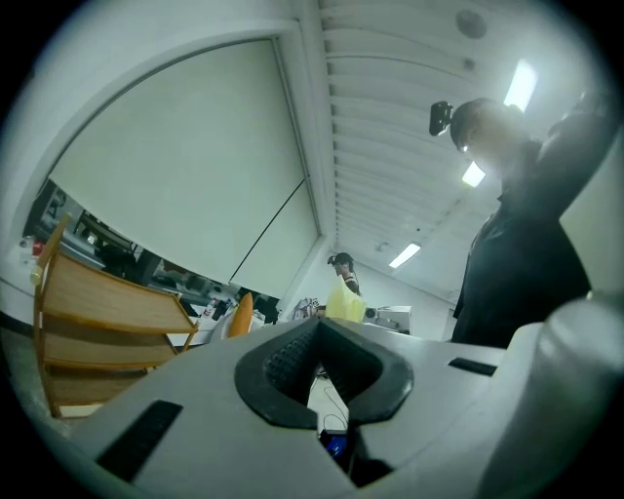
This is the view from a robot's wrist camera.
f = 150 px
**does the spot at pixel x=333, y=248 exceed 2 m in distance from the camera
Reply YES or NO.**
YES.

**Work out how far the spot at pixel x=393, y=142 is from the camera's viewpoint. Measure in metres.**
1.36

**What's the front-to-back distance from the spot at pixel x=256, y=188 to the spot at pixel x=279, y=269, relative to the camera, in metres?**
1.12

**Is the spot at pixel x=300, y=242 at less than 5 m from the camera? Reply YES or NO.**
YES.

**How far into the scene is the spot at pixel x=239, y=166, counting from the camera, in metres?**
1.09

